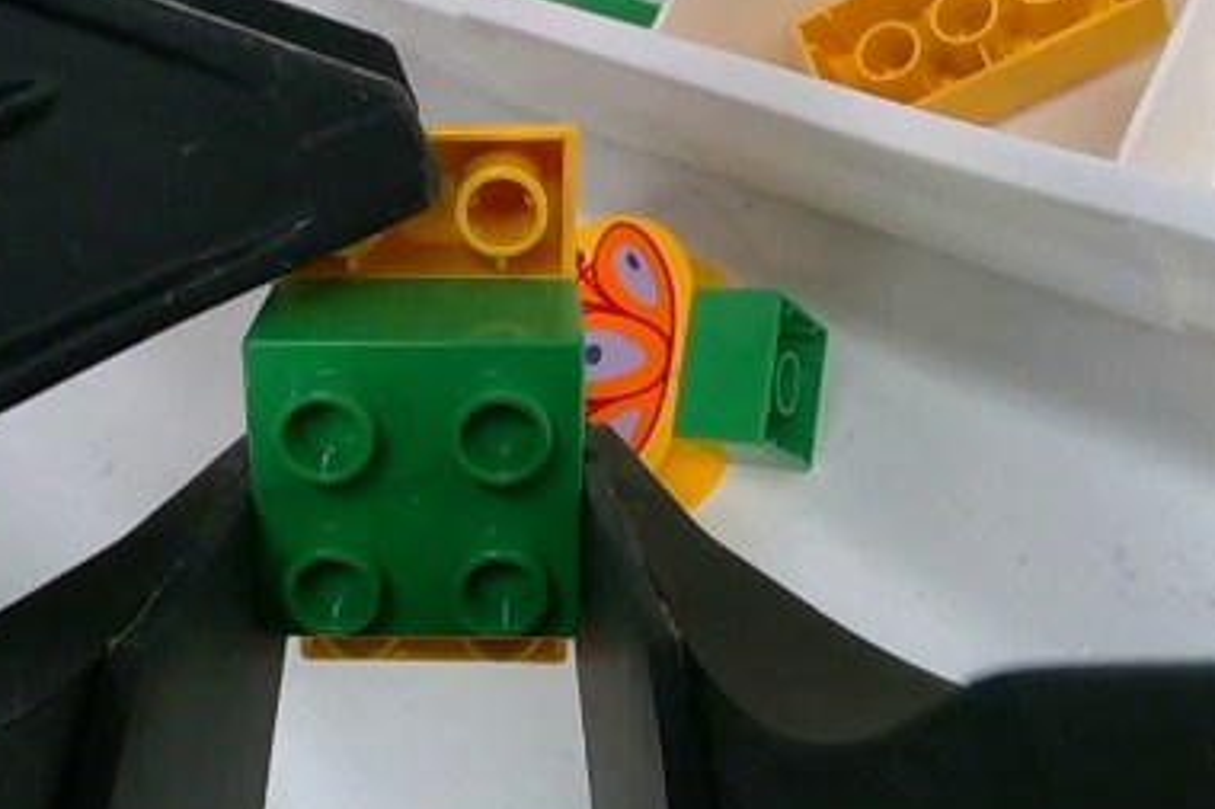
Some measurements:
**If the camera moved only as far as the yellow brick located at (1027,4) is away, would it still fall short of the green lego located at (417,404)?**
no

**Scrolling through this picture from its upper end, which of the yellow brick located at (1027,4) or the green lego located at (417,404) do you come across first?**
the yellow brick

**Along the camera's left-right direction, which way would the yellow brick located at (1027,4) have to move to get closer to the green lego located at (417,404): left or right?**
left

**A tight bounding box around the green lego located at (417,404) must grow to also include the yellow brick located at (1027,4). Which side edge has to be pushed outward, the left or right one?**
right

